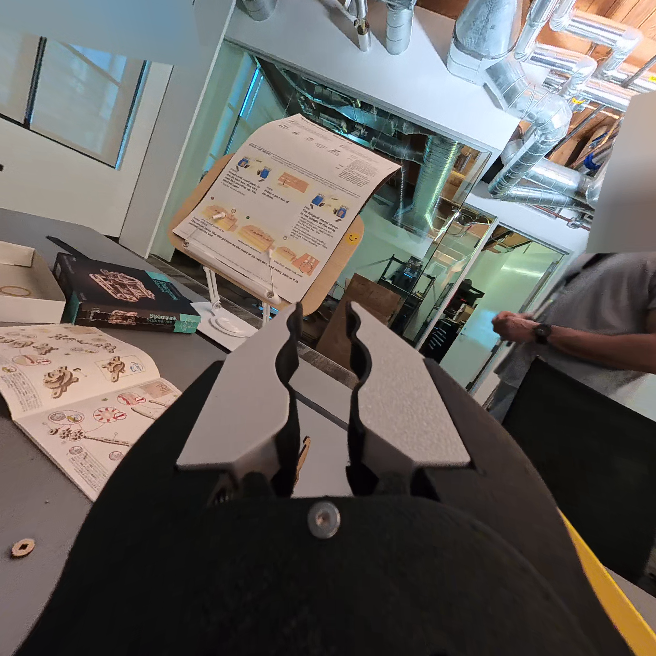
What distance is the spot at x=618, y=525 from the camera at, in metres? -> 0.674m
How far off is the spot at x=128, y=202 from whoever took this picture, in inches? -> 121.8in
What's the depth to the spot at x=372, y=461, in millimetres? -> 72mm
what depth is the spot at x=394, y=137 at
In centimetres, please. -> 397.3cm
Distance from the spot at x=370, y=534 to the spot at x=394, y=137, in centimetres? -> 490.8cm
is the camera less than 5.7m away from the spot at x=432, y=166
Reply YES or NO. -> YES
